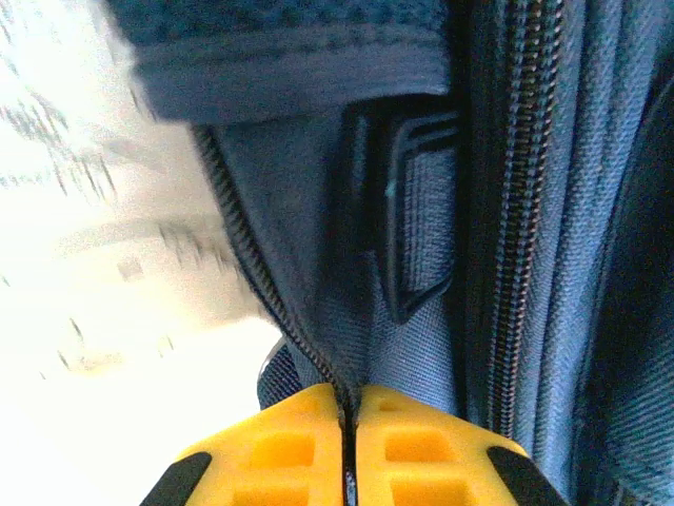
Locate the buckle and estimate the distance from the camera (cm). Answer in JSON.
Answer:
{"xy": [405, 200], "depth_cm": 8.0}

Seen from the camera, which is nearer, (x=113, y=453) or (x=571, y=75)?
(x=571, y=75)

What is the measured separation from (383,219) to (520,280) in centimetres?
3.3

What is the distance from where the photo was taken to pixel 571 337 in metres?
0.098

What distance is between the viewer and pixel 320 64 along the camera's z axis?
62mm

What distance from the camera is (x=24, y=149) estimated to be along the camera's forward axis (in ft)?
0.235

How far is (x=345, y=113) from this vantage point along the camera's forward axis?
0.237 ft

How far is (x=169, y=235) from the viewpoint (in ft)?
0.292

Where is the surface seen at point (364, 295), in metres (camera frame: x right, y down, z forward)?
(0.005, 0.009, 0.086)

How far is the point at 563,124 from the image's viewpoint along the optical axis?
73 millimetres

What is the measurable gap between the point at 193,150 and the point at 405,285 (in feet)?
0.176

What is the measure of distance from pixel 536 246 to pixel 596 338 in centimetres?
4.3

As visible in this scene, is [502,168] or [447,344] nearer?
[502,168]

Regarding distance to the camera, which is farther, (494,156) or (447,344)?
(447,344)

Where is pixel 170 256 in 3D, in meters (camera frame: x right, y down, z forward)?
(-0.038, 0.001, 0.090)

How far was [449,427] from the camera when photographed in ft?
0.228

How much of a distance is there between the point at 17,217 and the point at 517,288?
0.323ft

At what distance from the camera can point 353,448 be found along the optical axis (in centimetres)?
7.1
